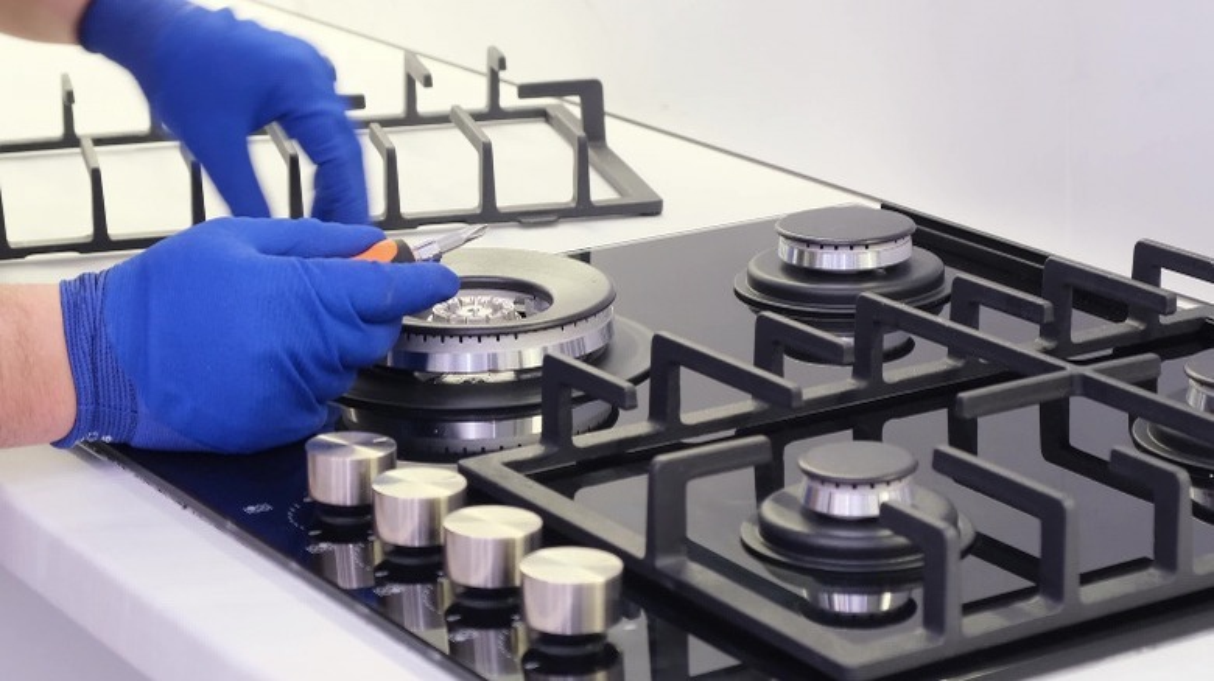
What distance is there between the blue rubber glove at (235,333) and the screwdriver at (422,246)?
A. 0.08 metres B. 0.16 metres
B.
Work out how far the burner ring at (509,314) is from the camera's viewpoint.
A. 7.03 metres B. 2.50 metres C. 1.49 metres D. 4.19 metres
C.
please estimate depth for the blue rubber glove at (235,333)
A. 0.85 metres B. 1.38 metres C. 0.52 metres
B.
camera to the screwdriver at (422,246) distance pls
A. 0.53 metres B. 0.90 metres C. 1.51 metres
C.
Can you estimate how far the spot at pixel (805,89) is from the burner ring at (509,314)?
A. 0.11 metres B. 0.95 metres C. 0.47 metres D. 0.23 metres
C.
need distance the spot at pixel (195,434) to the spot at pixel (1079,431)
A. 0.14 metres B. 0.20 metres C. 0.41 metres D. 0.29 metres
C.
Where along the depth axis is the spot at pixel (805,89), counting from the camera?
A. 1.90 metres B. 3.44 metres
A.
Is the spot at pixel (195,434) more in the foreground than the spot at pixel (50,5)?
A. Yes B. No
A.
